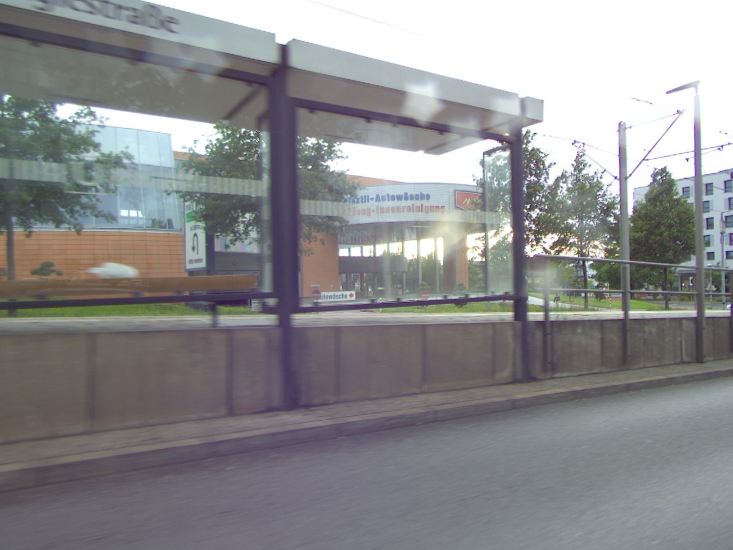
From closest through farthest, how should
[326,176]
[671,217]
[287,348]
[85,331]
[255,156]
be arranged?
[85,331] < [287,348] < [255,156] < [326,176] < [671,217]

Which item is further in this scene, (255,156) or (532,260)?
(532,260)

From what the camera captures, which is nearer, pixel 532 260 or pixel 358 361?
pixel 358 361

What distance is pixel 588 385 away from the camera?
6858 mm

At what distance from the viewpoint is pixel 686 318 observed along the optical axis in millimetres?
9485

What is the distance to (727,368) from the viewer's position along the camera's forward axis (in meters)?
8.97

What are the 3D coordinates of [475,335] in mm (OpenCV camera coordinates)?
(1427, 757, 6562)

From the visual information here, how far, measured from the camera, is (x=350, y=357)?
18.0ft

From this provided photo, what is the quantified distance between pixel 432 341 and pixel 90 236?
3133 centimetres

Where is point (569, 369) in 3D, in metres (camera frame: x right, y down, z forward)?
(3.04, 1.37, 7.55)

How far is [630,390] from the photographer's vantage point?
7056 millimetres

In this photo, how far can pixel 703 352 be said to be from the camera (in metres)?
9.83

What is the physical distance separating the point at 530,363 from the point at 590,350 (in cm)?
143

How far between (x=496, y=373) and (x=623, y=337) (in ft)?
9.54

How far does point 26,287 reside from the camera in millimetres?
3936

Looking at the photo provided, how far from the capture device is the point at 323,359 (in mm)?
5282

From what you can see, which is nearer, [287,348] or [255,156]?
[287,348]

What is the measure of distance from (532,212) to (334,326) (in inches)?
1436

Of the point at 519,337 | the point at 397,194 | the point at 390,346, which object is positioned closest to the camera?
the point at 390,346

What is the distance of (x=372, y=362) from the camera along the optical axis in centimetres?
562

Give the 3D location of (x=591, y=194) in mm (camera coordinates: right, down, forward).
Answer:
(18270, -6331, 41134)

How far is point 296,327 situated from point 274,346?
0.97 ft

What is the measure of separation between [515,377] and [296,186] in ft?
13.3
